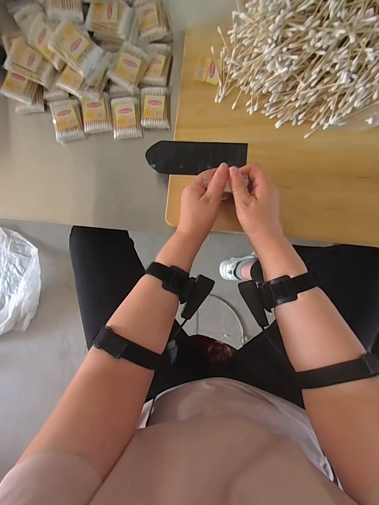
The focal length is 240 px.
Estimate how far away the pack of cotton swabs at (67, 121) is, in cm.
49.2
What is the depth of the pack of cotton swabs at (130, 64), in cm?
47.5
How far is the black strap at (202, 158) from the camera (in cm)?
44.5
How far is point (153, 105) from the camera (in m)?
0.481
